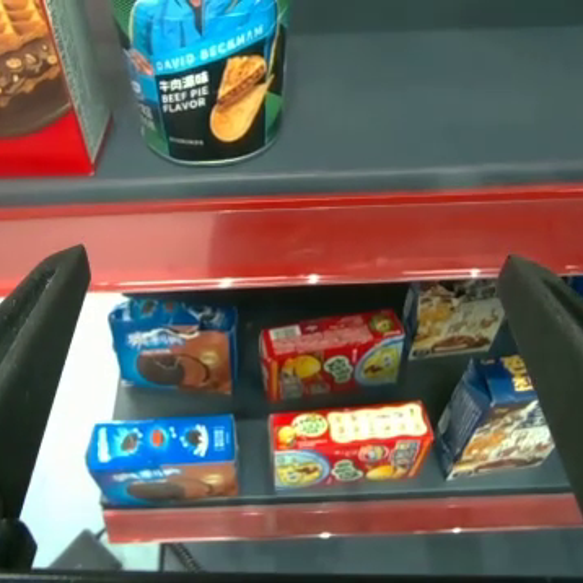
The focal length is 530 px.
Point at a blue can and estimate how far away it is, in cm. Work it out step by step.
Pixel: (207, 82)
Opposite edges: (132, 83), (282, 83)
Apparent span = 282 - 132 = 150 px
True span: about 6.3 cm
Depth = focal length * true span / apparent span = 530 * 6.3 / 150 = 22.3 cm
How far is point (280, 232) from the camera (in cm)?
23.4
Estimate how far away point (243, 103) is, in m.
0.224
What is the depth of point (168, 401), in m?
0.618
